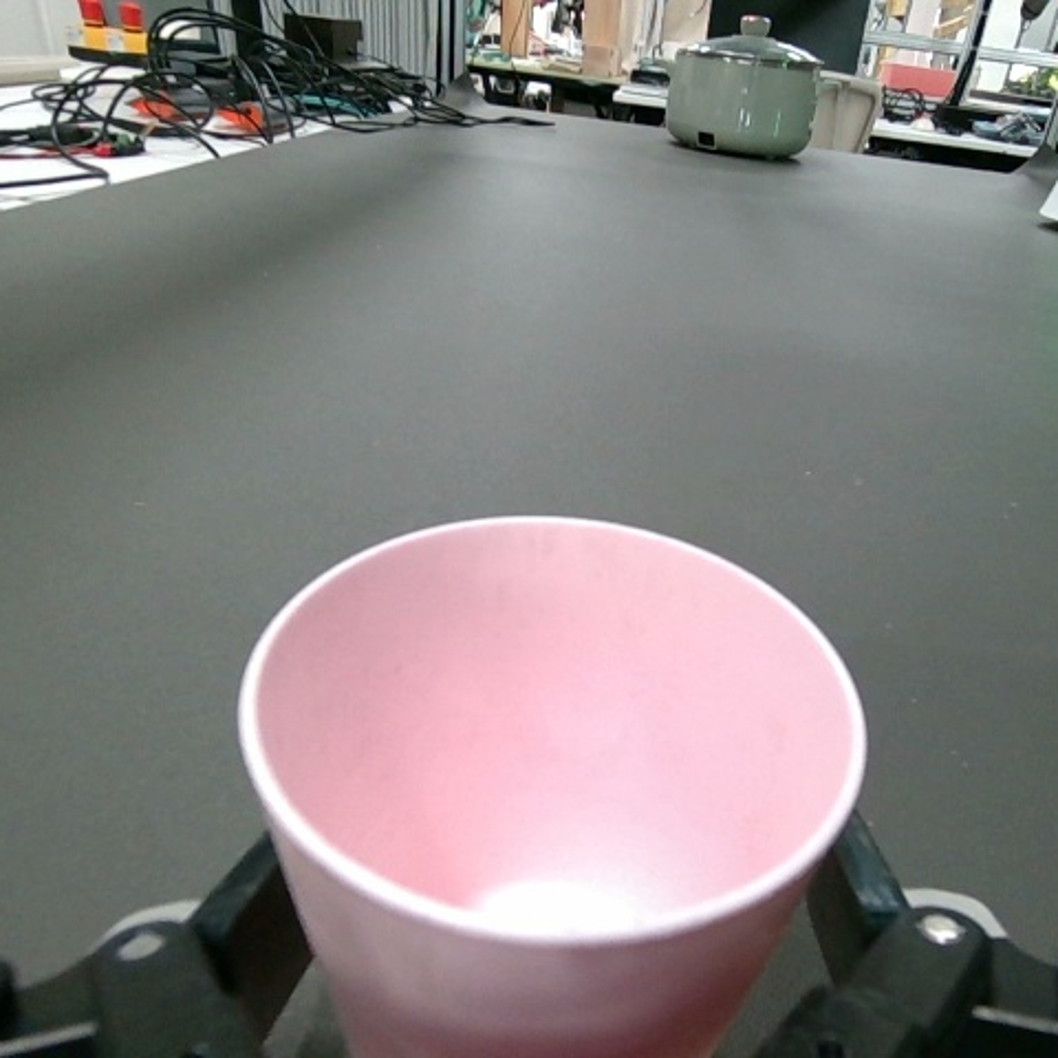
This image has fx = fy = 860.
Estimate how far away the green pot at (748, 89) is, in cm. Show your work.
Real size ≈ 24.4 cm
Edges: (667, 75), (816, 94)
Apparent size = √((816 − 667)² + (94 − 75)²) = 150 px
Distance = focal length × real size ÷ apparent size = 860 × 24.4 ÷ 150 = 139.9 cm
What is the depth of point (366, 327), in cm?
45.8
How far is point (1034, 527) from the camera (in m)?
0.339
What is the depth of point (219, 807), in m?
0.182
